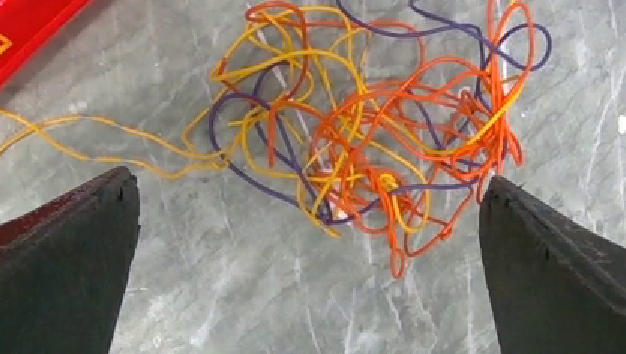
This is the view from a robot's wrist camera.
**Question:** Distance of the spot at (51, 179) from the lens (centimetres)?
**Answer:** 27 cm

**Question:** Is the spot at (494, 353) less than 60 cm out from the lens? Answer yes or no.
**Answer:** Yes

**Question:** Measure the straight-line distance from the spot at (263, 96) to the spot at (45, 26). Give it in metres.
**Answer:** 0.10 m

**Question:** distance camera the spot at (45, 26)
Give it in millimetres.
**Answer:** 235 mm

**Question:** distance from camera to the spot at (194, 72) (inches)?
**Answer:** 11 in

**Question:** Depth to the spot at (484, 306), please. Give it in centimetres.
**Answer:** 34 cm

